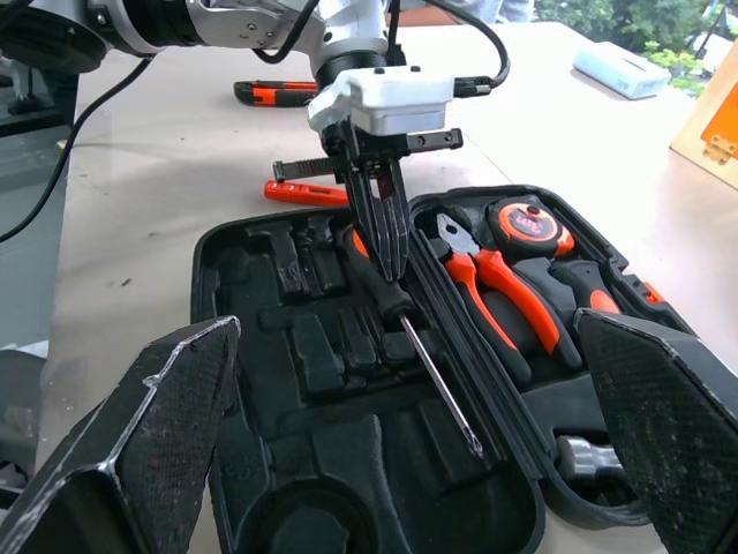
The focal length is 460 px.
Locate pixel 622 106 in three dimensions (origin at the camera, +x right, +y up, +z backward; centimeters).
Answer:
(31.5, 20.7, -54.5)

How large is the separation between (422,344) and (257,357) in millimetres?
94

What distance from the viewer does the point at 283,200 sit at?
367mm

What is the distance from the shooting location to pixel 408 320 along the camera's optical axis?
0.903 ft

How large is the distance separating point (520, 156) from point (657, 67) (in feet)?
1.017

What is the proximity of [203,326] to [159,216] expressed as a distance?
29.8 cm

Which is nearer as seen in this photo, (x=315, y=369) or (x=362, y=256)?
(x=315, y=369)

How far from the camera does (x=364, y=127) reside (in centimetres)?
23.9

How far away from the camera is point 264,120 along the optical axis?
1.524ft

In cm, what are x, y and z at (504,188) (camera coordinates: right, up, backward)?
(11.1, 6.9, -35.5)

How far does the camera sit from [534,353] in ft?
0.876

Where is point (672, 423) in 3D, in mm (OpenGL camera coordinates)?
(48, -22, -69)

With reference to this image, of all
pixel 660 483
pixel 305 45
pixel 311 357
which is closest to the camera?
pixel 660 483

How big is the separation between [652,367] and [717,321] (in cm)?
29.3

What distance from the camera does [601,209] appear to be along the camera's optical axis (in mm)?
382

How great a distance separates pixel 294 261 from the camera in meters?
0.300

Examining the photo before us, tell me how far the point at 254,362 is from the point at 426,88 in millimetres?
170

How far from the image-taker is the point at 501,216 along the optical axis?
33.5 cm

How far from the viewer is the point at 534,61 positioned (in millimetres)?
623

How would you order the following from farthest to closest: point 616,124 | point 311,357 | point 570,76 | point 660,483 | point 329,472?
1. point 570,76
2. point 616,124
3. point 311,357
4. point 329,472
5. point 660,483

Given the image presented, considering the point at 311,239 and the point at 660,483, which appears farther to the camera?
the point at 311,239

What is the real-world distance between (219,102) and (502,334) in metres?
0.392

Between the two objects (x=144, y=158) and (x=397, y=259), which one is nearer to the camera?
(x=397, y=259)
